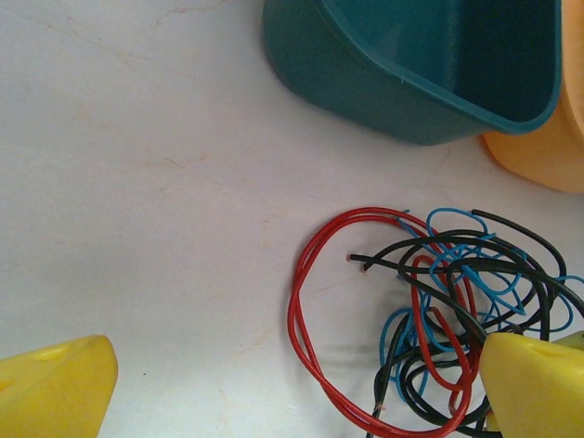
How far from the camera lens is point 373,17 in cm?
22.3

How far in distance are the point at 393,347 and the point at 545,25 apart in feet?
0.651

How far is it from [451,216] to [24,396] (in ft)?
0.767

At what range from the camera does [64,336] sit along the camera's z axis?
0.135 m

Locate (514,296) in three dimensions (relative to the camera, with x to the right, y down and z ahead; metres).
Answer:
(0.157, 0.055, 0.256)

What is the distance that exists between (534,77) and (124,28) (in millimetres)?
213

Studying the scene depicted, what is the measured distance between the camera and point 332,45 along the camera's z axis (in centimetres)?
13.9

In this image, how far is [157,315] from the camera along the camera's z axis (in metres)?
0.150

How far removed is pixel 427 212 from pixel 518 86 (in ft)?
0.286

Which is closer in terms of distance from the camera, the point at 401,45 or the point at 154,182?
the point at 154,182

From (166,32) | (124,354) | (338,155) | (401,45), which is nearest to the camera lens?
(124,354)

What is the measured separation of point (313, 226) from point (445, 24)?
18.2 cm

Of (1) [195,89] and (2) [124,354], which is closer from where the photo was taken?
(2) [124,354]

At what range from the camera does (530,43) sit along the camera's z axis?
0.686 feet

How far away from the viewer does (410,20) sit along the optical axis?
238 millimetres

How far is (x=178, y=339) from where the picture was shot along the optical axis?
15.3cm

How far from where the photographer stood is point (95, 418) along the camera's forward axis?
0.286ft

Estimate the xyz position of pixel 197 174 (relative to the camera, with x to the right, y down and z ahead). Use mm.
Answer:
(-43, -20, 165)

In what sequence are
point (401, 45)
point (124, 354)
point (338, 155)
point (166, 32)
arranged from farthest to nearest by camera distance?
point (401, 45) > point (338, 155) > point (166, 32) > point (124, 354)

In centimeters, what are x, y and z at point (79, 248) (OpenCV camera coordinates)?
(-8.3, 1.1, 14.0)

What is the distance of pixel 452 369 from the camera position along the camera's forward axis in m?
0.221

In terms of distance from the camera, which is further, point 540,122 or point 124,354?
point 540,122

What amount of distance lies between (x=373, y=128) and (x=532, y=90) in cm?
9.0
